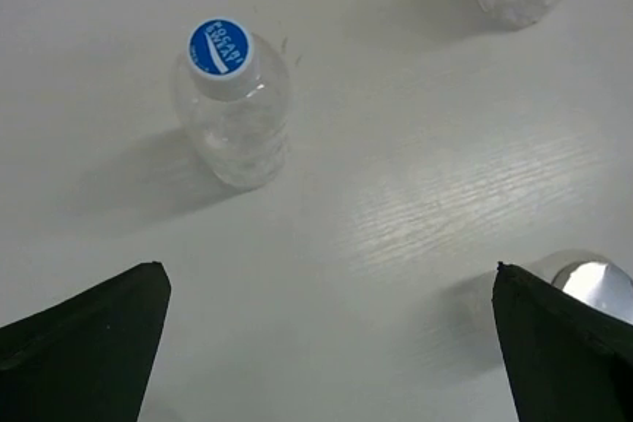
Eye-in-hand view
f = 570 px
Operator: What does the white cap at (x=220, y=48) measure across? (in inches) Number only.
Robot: 1.1
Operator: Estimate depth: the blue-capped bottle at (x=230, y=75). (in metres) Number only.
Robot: 0.240
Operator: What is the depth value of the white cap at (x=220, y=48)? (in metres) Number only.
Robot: 0.241
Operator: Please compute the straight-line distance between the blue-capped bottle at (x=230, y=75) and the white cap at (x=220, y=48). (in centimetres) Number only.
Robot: 1.2
